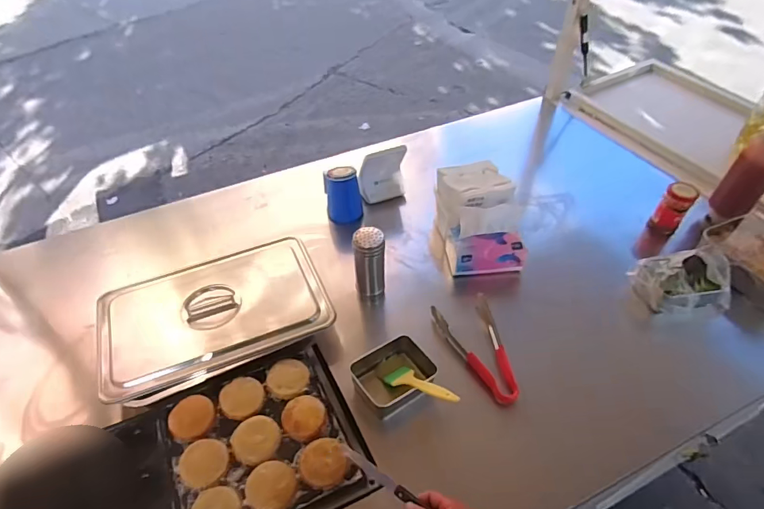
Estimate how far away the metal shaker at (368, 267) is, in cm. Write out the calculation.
Endpoints: (367, 226), (372, 299)
Real size ≈ 15.0 cm
Apparent size = √((372 - 367)² + (299 - 226)²) = 73 px
Focal length ≈ 430 px
Depth = focal length × real size / apparent size = 430 × 15.0 / 73 = 88.4 cm
